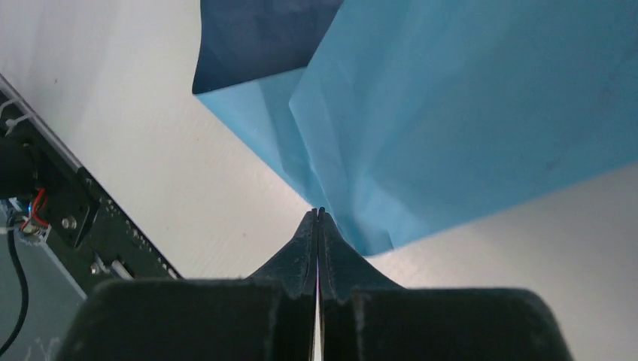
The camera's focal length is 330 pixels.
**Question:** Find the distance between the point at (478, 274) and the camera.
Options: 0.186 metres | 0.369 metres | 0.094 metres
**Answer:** 0.186 metres

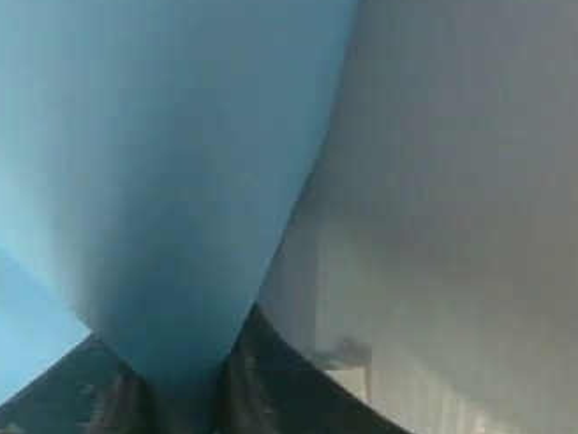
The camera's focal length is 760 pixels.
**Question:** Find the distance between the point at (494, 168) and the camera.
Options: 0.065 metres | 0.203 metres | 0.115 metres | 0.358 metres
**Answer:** 0.115 metres

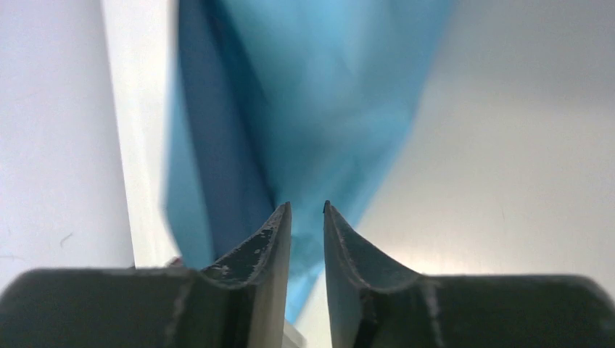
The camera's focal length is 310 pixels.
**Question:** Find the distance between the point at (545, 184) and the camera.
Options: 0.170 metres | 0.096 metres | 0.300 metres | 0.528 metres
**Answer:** 0.170 metres

